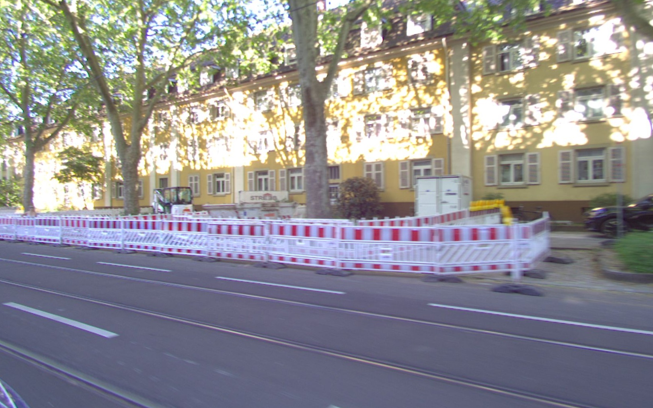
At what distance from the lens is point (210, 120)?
32310mm

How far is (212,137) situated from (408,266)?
25919 mm

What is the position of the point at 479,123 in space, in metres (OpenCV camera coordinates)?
(8.29, -4.27, 21.75)

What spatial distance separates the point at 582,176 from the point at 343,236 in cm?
1652

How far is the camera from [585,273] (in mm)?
8547

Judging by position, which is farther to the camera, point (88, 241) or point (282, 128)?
point (282, 128)

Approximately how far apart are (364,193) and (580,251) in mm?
11752

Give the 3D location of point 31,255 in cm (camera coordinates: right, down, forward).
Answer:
(-982, 165, 1338)

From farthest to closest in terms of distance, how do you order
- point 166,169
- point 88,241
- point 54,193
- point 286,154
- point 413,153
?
point 54,193
point 166,169
point 286,154
point 413,153
point 88,241

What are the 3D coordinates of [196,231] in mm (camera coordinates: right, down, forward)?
(-3701, 755, 11383)

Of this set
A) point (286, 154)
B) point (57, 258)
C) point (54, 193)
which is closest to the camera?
point (57, 258)

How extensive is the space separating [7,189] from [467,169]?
52.5 metres

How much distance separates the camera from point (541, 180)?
20.1m

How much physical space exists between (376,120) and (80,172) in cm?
2817

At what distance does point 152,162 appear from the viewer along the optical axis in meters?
36.2

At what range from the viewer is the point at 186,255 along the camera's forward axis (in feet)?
37.8

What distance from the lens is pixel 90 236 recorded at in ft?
46.7

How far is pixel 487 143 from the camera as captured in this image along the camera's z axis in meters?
21.5

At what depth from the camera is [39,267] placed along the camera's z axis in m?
10.4

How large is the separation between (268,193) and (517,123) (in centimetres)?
1691

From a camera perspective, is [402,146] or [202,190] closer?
[402,146]

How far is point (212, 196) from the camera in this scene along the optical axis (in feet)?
106
